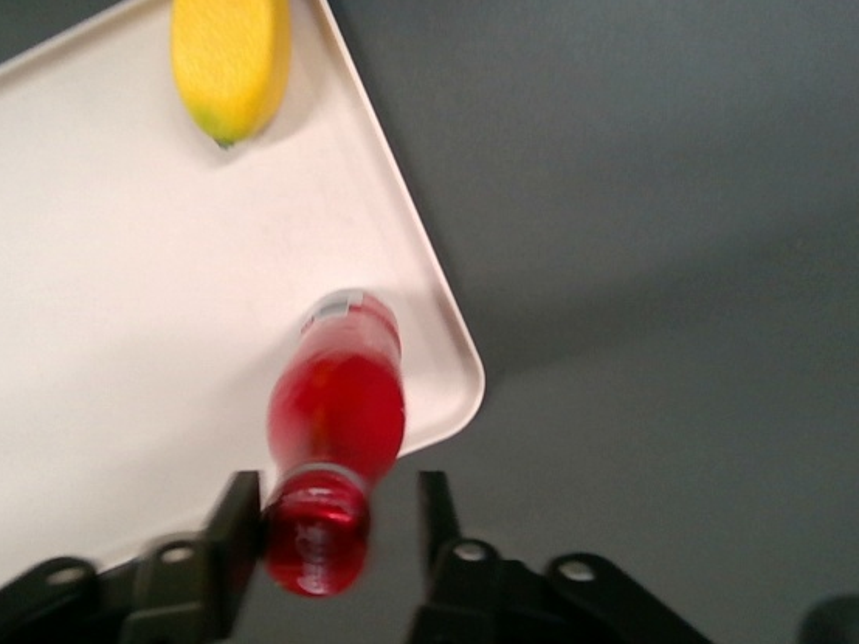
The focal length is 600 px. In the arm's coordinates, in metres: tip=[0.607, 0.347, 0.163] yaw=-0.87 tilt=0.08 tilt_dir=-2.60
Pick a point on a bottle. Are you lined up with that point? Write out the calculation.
Bottle: at (337, 401)
Where the gripper would land: (332, 502)
Offset right in the picture ≈ 0.000 m
Offset up in the picture ≈ 0.012 m
Picture right, in the arm's axes = (cos(yaw), sin(yaw)) = (cos(-0.87), sin(-0.87)) = (0.645, -0.764)
Picture up, in the arm's axes = (-sin(yaw), cos(yaw)) = (0.764, 0.645)
Move = offset right × picture right + offset up × picture up = 0.000 × (0.645, -0.764) + 0.012 × (0.764, 0.645) = (0.009, 0.008) m
New position = tip + move = (0.607, 0.347) + (0.009, 0.008) = (0.616, 0.355) m
Length of the move = √(0.009² + 0.008²) = 0.012 m
Lined up (within 0.02 m)? 0.012 < 0.02, so yes
